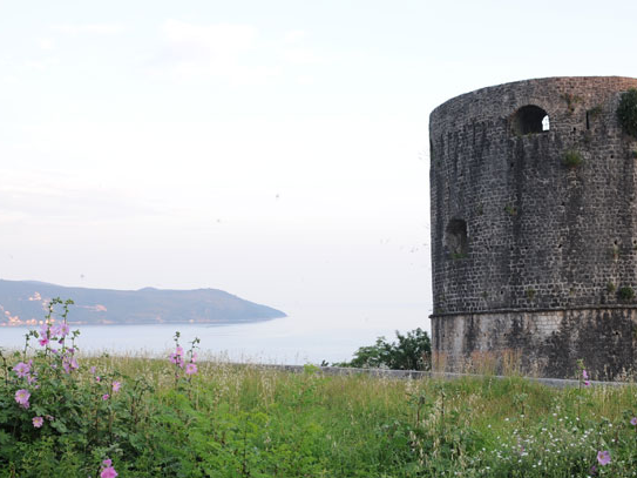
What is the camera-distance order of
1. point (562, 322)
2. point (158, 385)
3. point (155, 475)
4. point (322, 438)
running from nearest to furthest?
point (155, 475), point (322, 438), point (158, 385), point (562, 322)

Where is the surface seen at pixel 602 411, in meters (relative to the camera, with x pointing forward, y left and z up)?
(11.11, -3.54, -2.15)

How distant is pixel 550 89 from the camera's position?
873 inches

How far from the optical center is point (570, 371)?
21.5m

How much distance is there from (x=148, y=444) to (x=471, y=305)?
1647 cm

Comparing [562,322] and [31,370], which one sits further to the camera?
[562,322]

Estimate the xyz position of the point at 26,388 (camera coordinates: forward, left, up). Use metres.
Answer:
(7.64, 2.44, -1.25)

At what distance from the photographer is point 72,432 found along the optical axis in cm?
736

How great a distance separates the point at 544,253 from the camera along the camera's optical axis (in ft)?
71.6

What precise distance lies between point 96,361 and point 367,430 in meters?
7.07

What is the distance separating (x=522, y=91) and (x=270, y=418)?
16846 mm

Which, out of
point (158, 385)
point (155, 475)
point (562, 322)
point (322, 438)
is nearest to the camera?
point (155, 475)

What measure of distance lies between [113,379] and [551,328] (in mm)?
15530

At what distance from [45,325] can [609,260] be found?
1663 cm

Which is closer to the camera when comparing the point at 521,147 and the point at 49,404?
the point at 49,404

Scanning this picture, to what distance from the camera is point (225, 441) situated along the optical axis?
6.97m

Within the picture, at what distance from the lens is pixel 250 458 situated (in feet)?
21.3

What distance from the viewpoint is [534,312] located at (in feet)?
71.9

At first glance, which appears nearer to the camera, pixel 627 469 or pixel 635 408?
pixel 627 469

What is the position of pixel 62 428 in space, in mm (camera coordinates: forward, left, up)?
(7196, 2017, -1492)

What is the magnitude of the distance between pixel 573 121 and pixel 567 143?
1.91 feet

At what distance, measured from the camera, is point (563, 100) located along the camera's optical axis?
22.1 m

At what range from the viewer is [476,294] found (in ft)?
75.1
